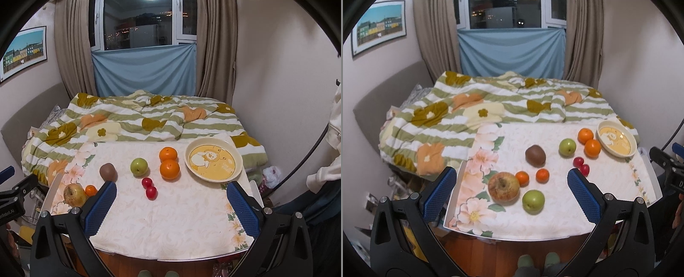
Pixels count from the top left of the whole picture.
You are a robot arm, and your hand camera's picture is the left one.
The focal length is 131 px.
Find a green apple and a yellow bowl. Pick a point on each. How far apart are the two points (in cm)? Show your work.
Green apple: pixel (139, 166), depth: about 36.7 cm
Yellow bowl: pixel (213, 162), depth: about 42.4 cm
Difference in the image plane: about 23.5 cm
Depth difference = 42.4 - 36.7 = 5.7 cm
Straight-line distance = sqrt(difference in the image plane^2 + depth difference^2) = sqrt(23.5^2 + 5.7^2) = 24.2 cm
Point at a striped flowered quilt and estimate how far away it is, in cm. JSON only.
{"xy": [139, 119], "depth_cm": 92.0}
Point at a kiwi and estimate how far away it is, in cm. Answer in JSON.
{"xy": [108, 171], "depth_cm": 35.8}
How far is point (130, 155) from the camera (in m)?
0.458
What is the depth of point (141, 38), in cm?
113.3
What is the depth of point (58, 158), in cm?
67.5
